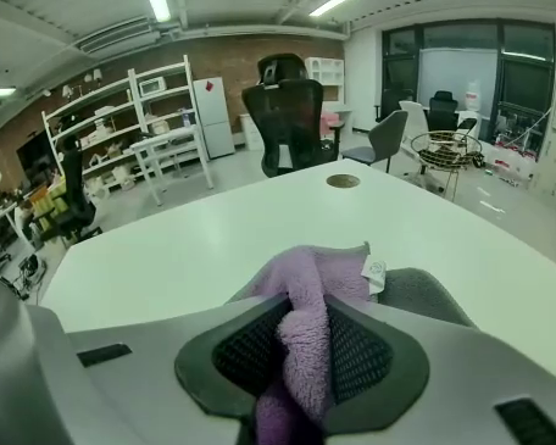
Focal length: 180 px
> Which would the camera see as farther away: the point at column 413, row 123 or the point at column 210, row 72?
the point at column 210, row 72
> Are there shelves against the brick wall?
Yes, there are white shelves against the brick wall.
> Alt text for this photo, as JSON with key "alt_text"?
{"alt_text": "Wide-angle view from a gripper holding a purple cloth at a white table, with office chairs, shelves and a fridge in the background."}
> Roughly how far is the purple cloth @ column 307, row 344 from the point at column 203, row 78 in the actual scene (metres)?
approx. 4.40 metres
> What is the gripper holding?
A fuzzy purple cloth
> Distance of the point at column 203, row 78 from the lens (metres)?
approx. 2.99 metres
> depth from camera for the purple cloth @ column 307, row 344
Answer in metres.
approx. 0.09 metres
